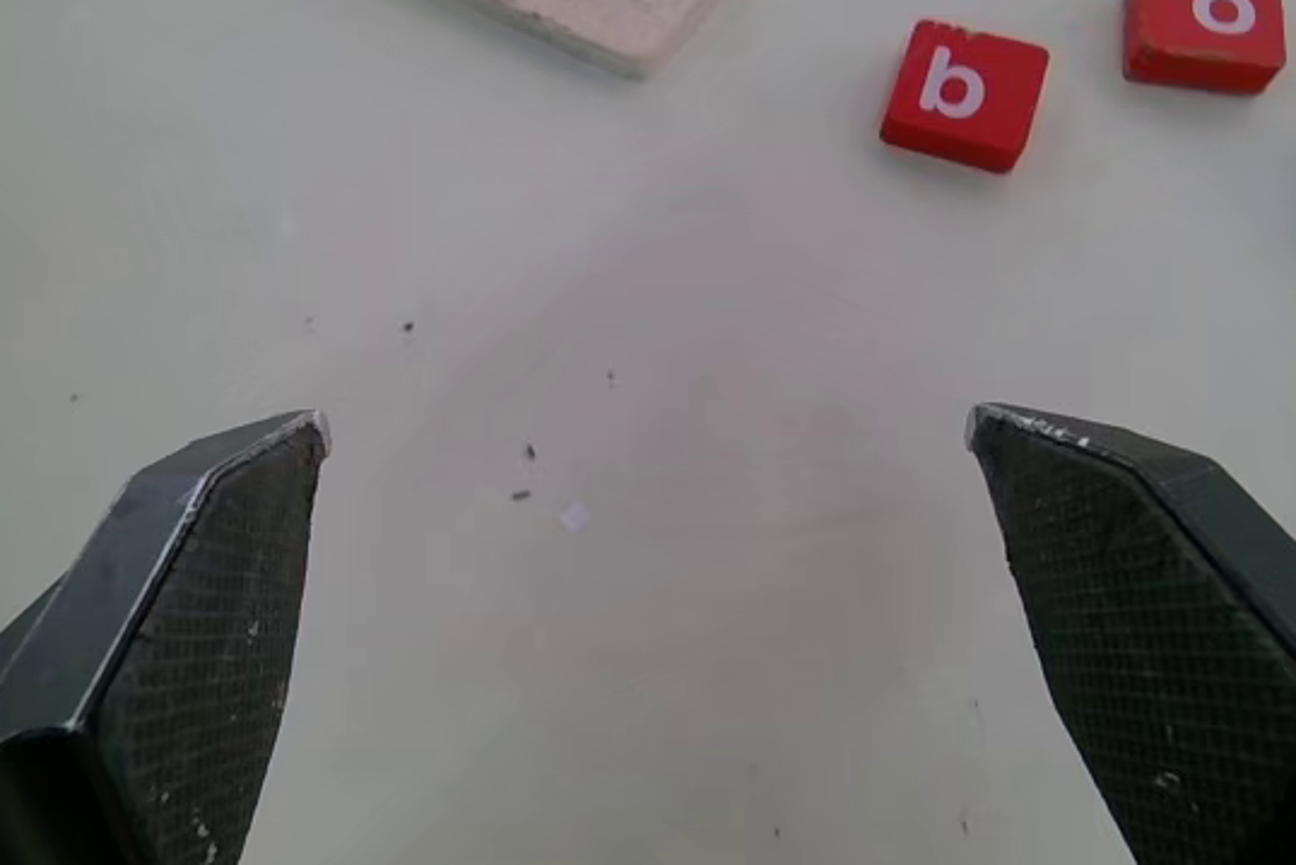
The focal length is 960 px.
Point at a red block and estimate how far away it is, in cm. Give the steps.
Position in the image: (967, 87)
Edge pixels: (900, 77), (1035, 114)
Size in pixels = sqrt((1035 - 900)^2 + (114 - 77)^2) = 140 px
Real size ≈ 3.0 cm
Distance = focal length * real size / size in pixels = 960 * 3.0 / 140 = 20.6 cm
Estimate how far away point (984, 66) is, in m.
0.212
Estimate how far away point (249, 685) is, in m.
0.077
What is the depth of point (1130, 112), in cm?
21.6
